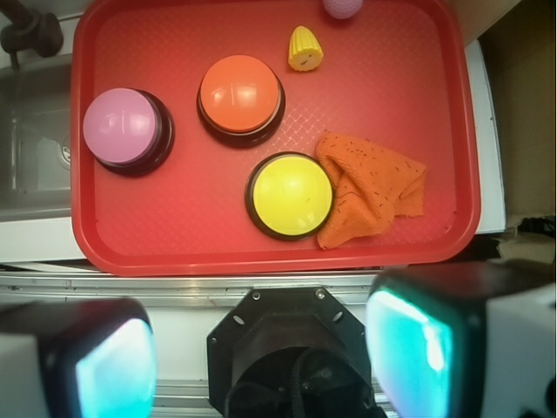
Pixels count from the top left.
(1) I need to know whether the yellow button at (291, 196) is too wide for fingers that open to 10 centimeters. Is it?
(A) No
(B) Yes
Solution: (A) No
(2) Which side is the pink-topped button at (123, 126) on compared to the orange-topped button at (241, 92) in the image, right or left?
(A) left
(B) right
Solution: (A) left
(3) Which side of the image would the yellow button at (291, 196) move toward on its way to the pink-topped button at (123, 126), the left or the right?
(A) right
(B) left
Solution: (B) left
(4) which direction does the yellow button at (291, 196) need to be dragged to reach the red tray at (409, 104), right or left?
(A) left
(B) right
Solution: (B) right
(5) From the viewpoint of the camera, is the orange cloth at (370, 186) to the right or left of the pink-topped button at (123, 126)?
(A) left
(B) right
Solution: (B) right
(6) In image coordinates, must the orange-topped button at (241, 92) move up or down to reach the orange cloth at (370, 186)?
(A) up
(B) down
Solution: (B) down
